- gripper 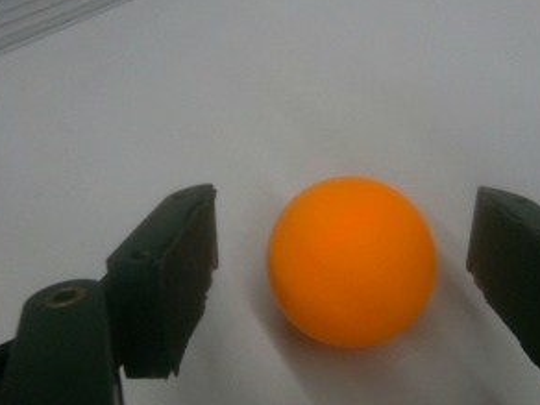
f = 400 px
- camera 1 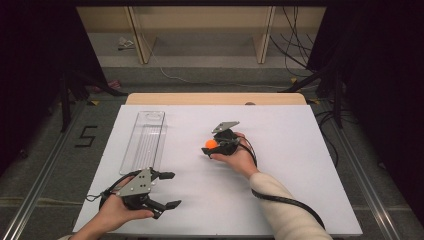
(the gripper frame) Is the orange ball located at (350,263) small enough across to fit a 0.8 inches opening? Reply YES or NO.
NO
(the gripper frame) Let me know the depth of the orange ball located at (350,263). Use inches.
approx. 3.5 inches
